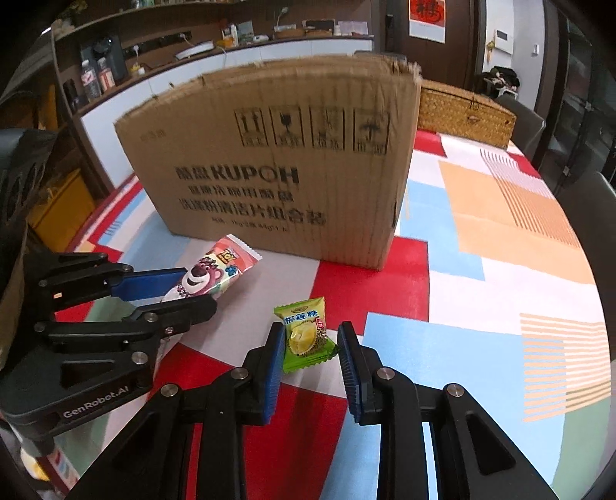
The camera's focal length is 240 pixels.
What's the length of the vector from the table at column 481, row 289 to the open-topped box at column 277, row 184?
I get 0.189 m.

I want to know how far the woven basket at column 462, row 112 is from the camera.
Approximately 0.322 m.

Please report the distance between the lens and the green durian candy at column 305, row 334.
The green durian candy at column 305, row 334 sits about 0.118 m away.

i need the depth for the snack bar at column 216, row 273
Roughly 0.149 m.

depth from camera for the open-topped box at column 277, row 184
Its depth is about 0.140 m.

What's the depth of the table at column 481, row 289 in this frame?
Estimated at 0.173 m.

